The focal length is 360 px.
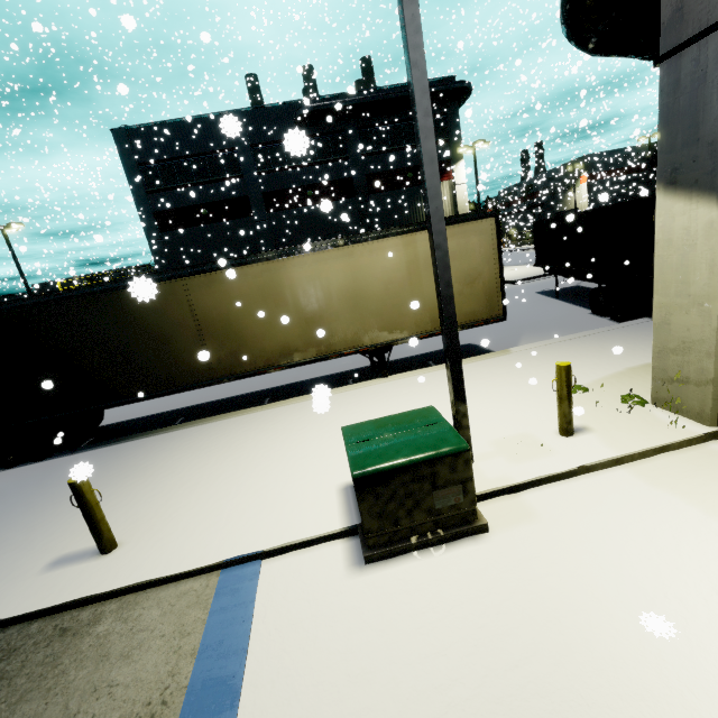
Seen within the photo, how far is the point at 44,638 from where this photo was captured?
3.96 metres

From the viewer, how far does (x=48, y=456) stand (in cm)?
884

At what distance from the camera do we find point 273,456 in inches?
265

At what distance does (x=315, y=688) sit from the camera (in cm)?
299

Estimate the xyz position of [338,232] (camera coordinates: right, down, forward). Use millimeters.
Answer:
(-1649, -10031, 28531)

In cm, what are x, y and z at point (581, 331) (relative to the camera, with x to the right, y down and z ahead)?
(702, -87, 1131)

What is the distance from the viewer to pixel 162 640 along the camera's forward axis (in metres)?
3.67

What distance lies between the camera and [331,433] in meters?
7.17

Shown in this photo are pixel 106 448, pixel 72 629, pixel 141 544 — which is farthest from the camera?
pixel 106 448

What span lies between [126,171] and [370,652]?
105ft

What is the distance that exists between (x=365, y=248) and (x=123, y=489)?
7033 millimetres

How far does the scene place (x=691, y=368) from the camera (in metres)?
5.16

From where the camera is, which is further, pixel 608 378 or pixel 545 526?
pixel 608 378

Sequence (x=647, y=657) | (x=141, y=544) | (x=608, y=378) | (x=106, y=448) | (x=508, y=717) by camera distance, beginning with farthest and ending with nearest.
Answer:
(x=106, y=448) > (x=608, y=378) > (x=141, y=544) > (x=647, y=657) > (x=508, y=717)

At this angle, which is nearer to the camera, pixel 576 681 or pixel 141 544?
pixel 576 681

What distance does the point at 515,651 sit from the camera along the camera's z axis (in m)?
2.97

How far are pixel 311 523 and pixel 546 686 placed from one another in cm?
288

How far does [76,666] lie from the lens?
11.7ft

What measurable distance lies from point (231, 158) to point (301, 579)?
29521 mm

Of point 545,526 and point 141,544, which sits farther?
point 141,544

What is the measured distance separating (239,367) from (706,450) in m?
8.70

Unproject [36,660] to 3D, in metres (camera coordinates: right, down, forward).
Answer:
(-3.34, 3.12, 3.72)

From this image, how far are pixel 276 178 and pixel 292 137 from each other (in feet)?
94.9
